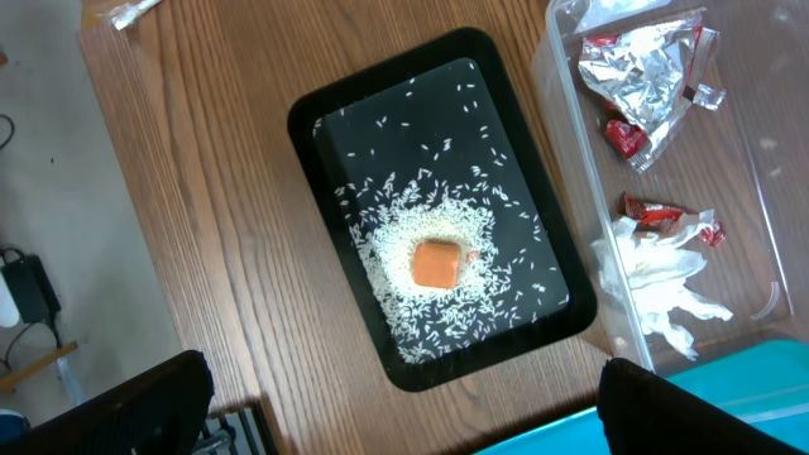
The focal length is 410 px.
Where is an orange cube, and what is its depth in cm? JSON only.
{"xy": [436, 258], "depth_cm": 35.5}
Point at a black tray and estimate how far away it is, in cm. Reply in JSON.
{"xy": [360, 95], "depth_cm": 37.7}
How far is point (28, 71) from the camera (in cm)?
127.2
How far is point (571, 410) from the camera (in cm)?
37.9
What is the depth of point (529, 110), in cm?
37.2
